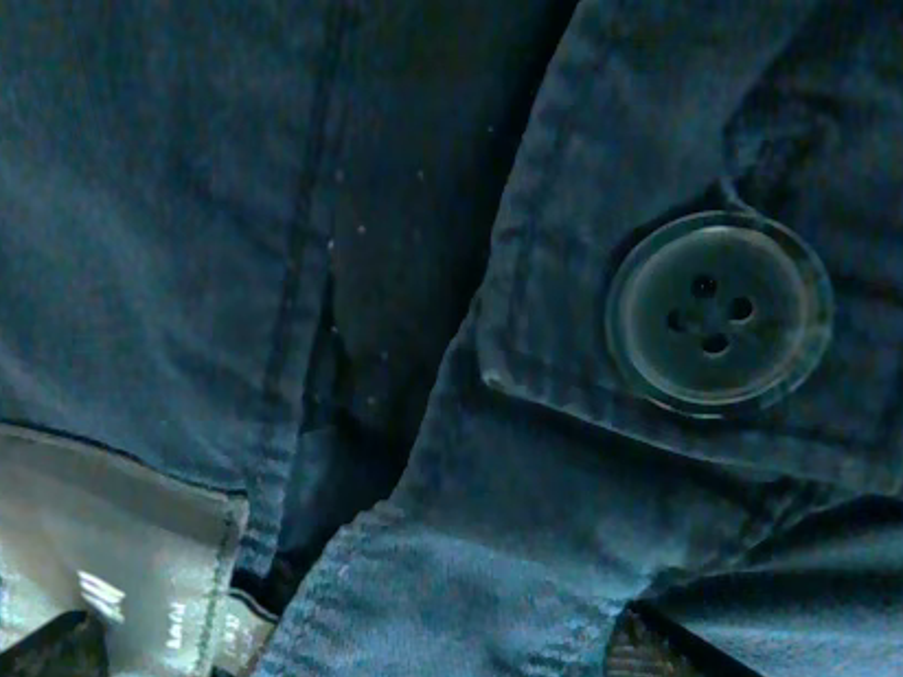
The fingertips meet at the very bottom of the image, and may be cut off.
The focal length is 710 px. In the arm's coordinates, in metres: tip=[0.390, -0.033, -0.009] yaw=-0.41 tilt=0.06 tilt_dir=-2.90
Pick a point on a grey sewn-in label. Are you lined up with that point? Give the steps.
Grey sewn-in label: at (112, 537)
Spot straight below the gripper: (350, 647)
Offset right in the picture ~ -0.028 m
Offset up in the picture ~ 0.020 m
Picture right, in the arm's axes = (cos(yaw), sin(yaw)) = (cos(-0.41), sin(-0.41)) = (0.917, -0.399)
Picture up, in the arm's axes = (-sin(yaw), cos(yaw)) = (0.399, 0.917)
Move = offset right * picture right + offset up * picture up = -0.028 * (0.917, -0.399) + 0.020 * (0.399, 0.917) = (-0.018, 0.030) m
Target = tip + move = (0.390, -0.033) + (-0.018, 0.030) = (0.372, -0.003) m
Distance to move = sqrt((-0.018)**2 + 0.030**2) = 0.035 m
Lined up (within 0.02 m)? 0.035 >= 0.02, so no
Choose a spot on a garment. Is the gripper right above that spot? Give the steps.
Garment: at (281, 211)
Spot straight below the gripper: (350, 647)
Offset right in the picture ~ -0.007 m
Offset up in the picture ~ 0.058 m
Picture right, in the arm's axes = (cos(yaw), sin(yaw)) = (cos(-0.41), sin(-0.41)) = (0.917, -0.399)
Picture up, in the arm's axes = (-sin(yaw), cos(yaw)) = (0.399, 0.917)
Move = offset right * picture right + offset up * picture up = -0.007 * (0.917, -0.399) + 0.058 * (0.399, 0.917) = (0.017, 0.056) m
Target = tip + move = (0.390, -0.033) + (0.017, 0.056) = (0.407, 0.023) m
Distance to move = sqrt(0.017**2 + 0.056**2) = 0.059 m
Lined up (within 0.02 m)? 0.059 >= 0.02, so no
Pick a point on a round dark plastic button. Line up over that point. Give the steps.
Round dark plastic button: at (719, 303)
Spot straight below the gripper: (350, 647)
Offset right in the picture ~ 0.034 m
Offset up in the picture ~ 0.052 m
Picture right, in the arm's axes = (cos(yaw), sin(yaw)) = (cos(-0.41), sin(-0.41)) = (0.917, -0.399)
Picture up, in the arm's axes = (-sin(yaw), cos(yaw)) = (0.399, 0.917)
Move = offset right * picture right + offset up * picture up = 0.034 * (0.917, -0.399) + 0.052 * (0.399, 0.917) = (0.052, 0.034) m
Target = tip + move = (0.390, -0.033) + (0.052, 0.034) = (0.442, 0.001) m
Distance to move = sqrt(0.052**2 + 0.034**2) = 0.062 m
Lined up before the move (within 0.02 m)? 0.062 >= 0.02, so no
